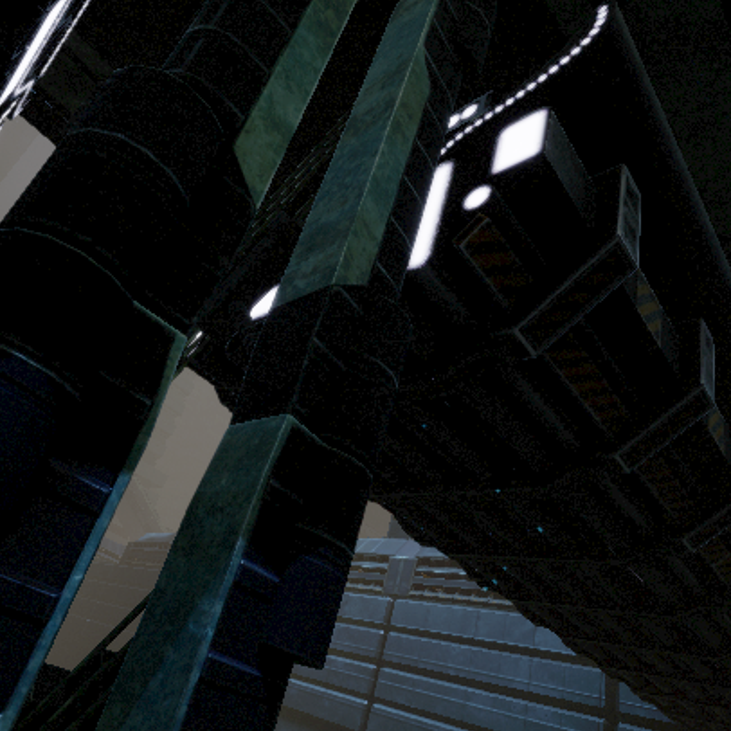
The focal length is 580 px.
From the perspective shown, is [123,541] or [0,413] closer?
[0,413]

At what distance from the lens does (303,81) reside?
2142 millimetres

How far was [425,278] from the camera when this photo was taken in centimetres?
294

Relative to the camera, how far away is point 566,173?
297 cm

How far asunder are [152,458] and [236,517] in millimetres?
68978

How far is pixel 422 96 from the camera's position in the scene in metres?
2.80

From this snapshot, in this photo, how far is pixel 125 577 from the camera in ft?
86.0

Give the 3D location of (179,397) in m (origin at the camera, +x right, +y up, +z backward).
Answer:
(-23.57, -4.06, -69.55)

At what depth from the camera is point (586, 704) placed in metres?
12.1

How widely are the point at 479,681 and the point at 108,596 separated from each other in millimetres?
20065

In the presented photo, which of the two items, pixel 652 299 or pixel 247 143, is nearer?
pixel 247 143

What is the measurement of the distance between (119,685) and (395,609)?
629 inches

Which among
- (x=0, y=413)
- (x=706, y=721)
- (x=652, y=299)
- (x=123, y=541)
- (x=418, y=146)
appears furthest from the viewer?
(x=123, y=541)

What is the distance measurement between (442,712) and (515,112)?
563 inches

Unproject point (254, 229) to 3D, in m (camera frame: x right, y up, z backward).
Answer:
(-0.71, 0.83, -3.58)

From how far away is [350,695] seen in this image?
50.7 ft

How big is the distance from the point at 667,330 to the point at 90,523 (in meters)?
3.63

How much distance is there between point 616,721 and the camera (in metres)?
12.0

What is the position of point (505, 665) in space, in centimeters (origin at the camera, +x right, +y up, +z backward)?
(320, -707, -1354)

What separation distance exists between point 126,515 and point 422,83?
181ft

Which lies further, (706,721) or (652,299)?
(706,721)

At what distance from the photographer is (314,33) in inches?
88.8

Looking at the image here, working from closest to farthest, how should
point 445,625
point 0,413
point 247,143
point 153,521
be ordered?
point 0,413
point 247,143
point 445,625
point 153,521
